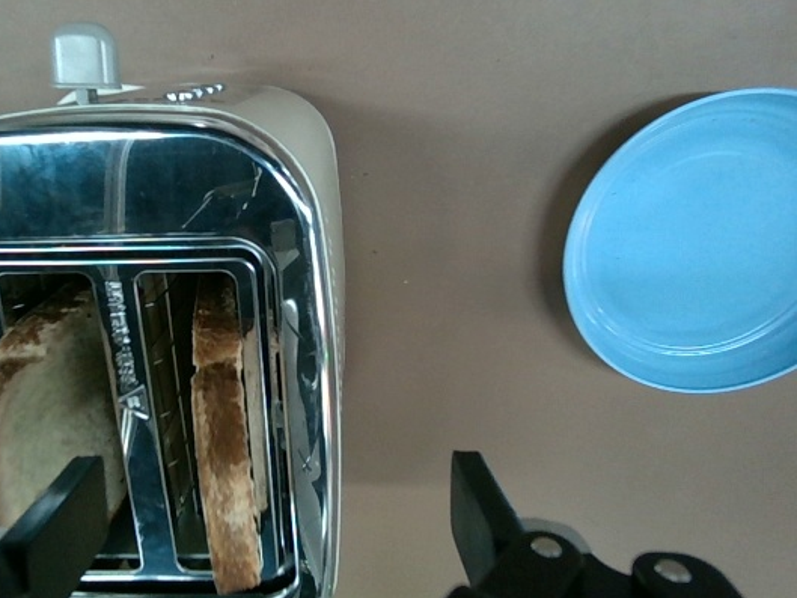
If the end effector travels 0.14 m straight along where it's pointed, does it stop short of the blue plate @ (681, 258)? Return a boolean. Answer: True
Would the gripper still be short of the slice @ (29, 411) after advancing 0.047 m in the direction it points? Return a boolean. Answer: False
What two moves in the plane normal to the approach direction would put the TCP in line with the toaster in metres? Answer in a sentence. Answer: You'd go 0.055 m to the left and 0.076 m up.
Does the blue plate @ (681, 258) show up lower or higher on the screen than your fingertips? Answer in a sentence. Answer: In the picture, the blue plate @ (681, 258) appears higher than the fingertips.
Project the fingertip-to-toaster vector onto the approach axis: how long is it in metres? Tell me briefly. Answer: Around 0.038 m forward.
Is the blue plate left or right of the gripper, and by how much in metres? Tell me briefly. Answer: Looks like 0.245 m to the right.
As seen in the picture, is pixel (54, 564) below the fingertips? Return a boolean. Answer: True.
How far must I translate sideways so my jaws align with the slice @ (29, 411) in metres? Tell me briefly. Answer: Close to 0.090 m to the left.
